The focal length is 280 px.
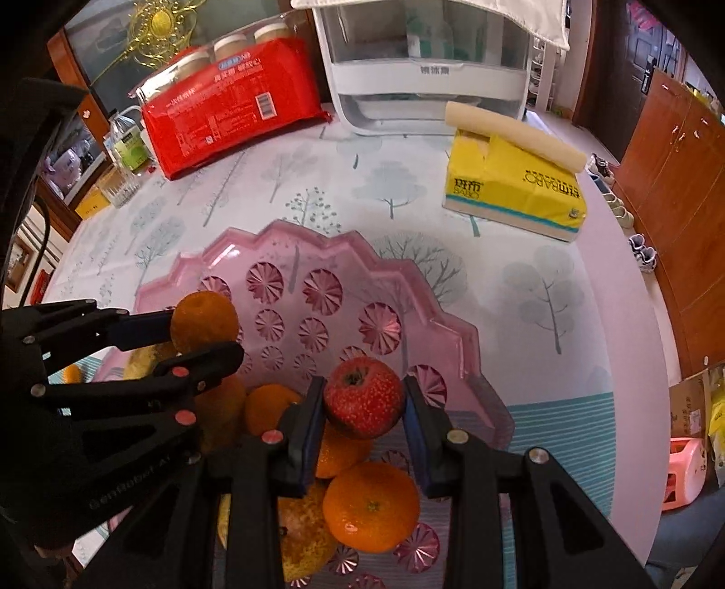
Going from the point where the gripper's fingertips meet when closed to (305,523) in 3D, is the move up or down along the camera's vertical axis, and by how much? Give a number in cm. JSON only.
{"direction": "down", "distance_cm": 6.2}

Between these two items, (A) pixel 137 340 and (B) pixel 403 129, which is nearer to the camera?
(A) pixel 137 340

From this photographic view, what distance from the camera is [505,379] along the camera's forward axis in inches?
6.68

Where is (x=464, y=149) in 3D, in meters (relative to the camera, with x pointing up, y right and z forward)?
(0.147, 0.091, 0.207)

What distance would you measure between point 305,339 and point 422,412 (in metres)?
0.109

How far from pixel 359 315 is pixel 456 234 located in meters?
0.129

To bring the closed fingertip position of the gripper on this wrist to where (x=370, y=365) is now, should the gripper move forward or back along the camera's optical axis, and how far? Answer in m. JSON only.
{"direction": "back", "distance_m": 0.024}

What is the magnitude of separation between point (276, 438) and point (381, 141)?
0.354 m

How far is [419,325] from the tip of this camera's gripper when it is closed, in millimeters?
40

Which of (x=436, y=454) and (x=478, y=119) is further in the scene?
(x=478, y=119)

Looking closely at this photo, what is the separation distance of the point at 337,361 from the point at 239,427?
0.075m

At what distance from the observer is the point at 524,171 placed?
0.185 meters

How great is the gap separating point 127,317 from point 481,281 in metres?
0.239

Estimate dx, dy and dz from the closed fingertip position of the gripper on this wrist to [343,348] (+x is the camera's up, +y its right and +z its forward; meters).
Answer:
(0.014, -0.013, 0.039)

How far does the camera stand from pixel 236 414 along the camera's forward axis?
14.2 cm

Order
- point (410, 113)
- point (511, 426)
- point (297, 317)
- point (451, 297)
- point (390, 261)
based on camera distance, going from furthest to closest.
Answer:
1. point (410, 113)
2. point (451, 297)
3. point (297, 317)
4. point (390, 261)
5. point (511, 426)

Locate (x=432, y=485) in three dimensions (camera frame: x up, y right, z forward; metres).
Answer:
(-0.048, 0.019, 0.064)

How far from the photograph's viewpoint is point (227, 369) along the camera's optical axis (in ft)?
0.409

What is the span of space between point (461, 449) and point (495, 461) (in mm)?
13

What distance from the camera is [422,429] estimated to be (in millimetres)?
81

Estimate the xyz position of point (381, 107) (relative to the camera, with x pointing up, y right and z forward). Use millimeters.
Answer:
(257, 23, 279)

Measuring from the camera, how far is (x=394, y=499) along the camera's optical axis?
0.096 m

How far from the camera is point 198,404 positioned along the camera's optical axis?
12.9cm

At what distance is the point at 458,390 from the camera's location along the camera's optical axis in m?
0.118

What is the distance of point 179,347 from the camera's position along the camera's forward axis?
12.1 cm

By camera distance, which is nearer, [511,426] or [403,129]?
[511,426]

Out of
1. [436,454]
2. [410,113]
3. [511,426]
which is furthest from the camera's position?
[410,113]
